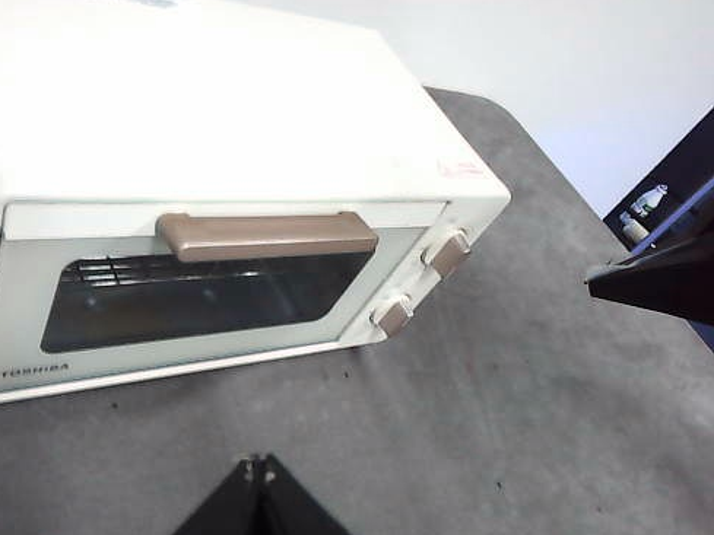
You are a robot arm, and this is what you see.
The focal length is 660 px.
Prompt: How far is the brown handle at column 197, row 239 from the end of the gripper fingers?
Options: 9 inches | 6 inches
Response: 9 inches

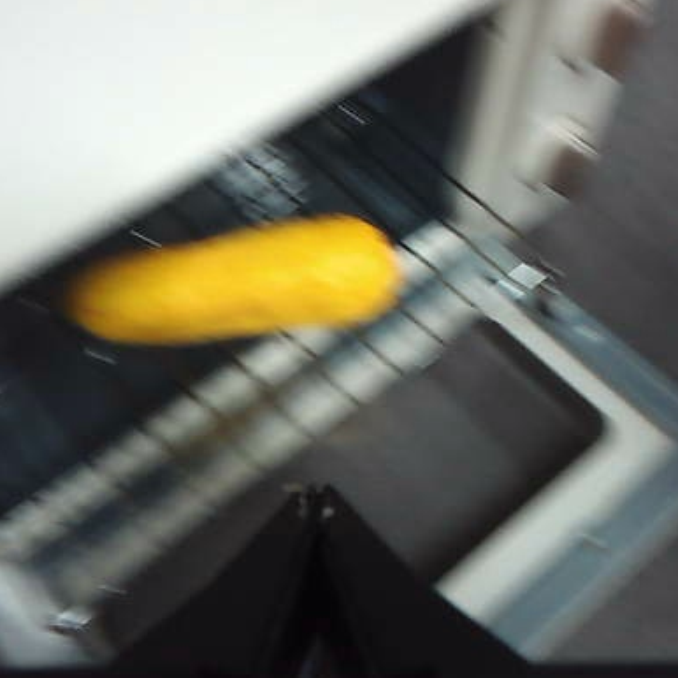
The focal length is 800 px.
Prompt: How far is the corn from the end of the gripper fingers?
Options: 3 inches | 6 inches
Response: 6 inches

